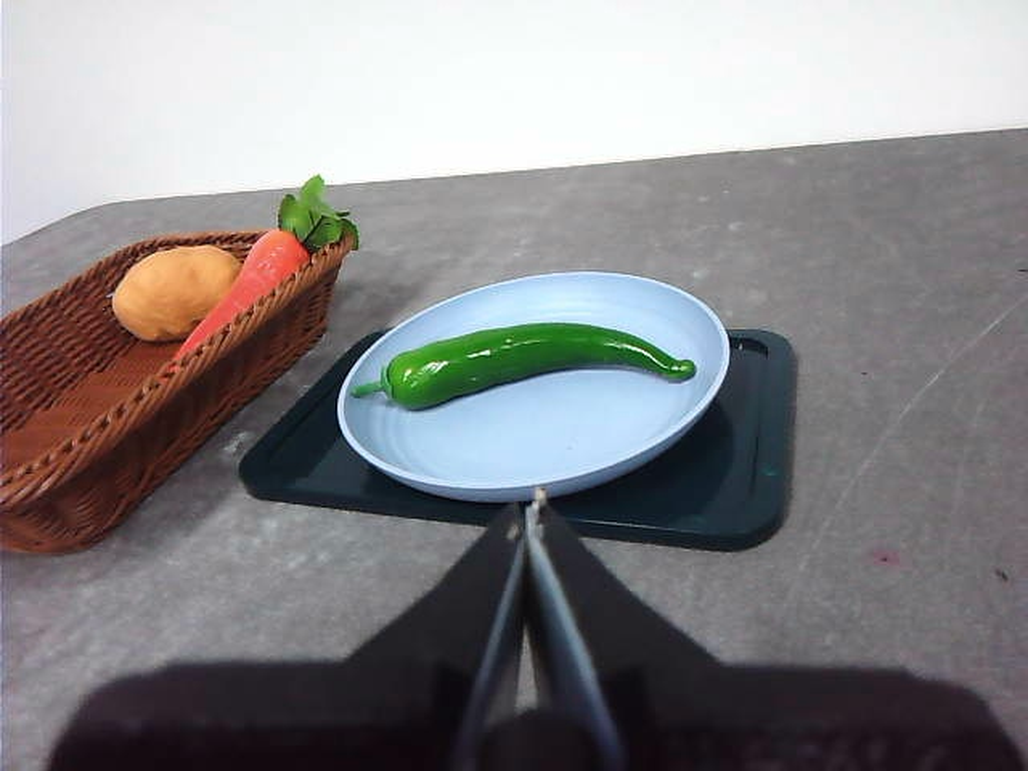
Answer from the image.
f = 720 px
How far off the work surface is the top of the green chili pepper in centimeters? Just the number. 3.4
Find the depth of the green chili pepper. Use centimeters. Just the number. 37.4
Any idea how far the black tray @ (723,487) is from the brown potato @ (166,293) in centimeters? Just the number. 37.2
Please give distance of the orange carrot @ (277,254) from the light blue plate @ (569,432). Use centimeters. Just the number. 23.1
